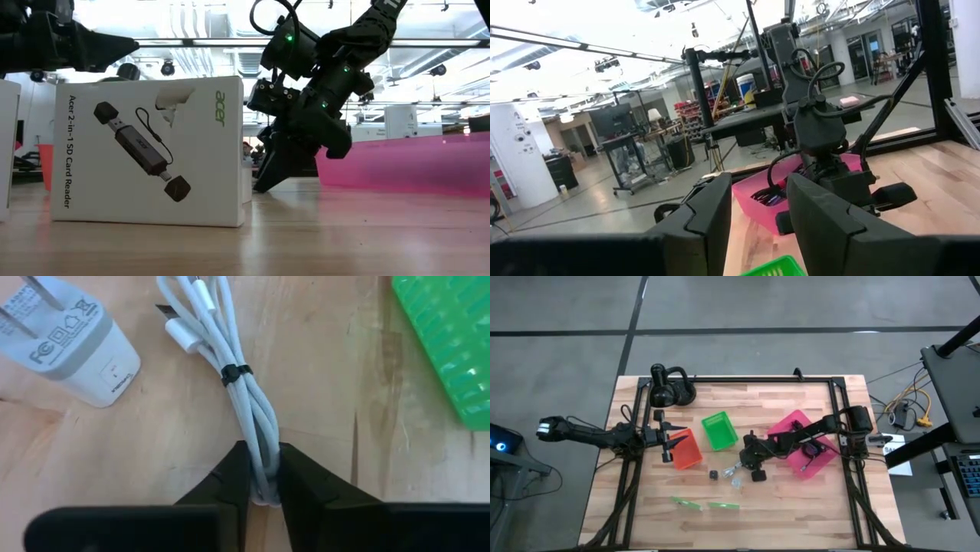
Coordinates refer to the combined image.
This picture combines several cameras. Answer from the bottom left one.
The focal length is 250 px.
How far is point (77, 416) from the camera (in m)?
0.106
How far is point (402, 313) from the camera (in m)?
0.127
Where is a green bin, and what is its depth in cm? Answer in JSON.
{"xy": [452, 345], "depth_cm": 10.6}
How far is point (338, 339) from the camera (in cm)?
12.1
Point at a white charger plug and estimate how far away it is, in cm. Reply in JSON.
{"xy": [69, 341], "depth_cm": 8.2}
